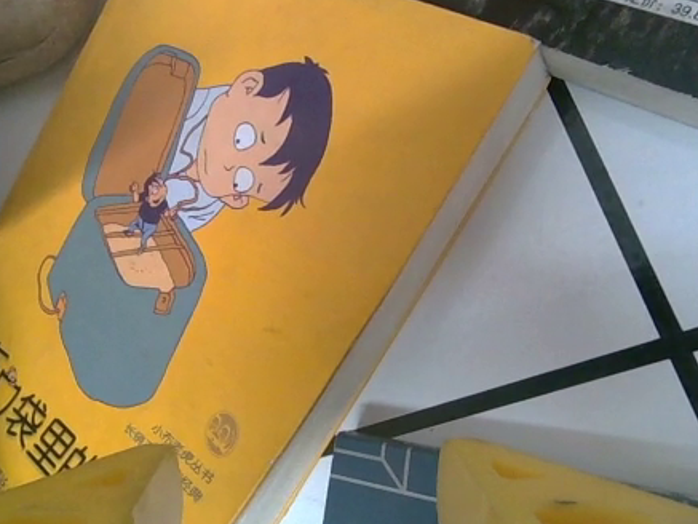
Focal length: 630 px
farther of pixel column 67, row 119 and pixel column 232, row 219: Pixel column 67, row 119.
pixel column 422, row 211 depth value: 13 centimeters.
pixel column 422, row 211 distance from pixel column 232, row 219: 5 centimeters.
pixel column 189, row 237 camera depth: 16 centimeters.
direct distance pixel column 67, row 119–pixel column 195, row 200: 7 centimeters.
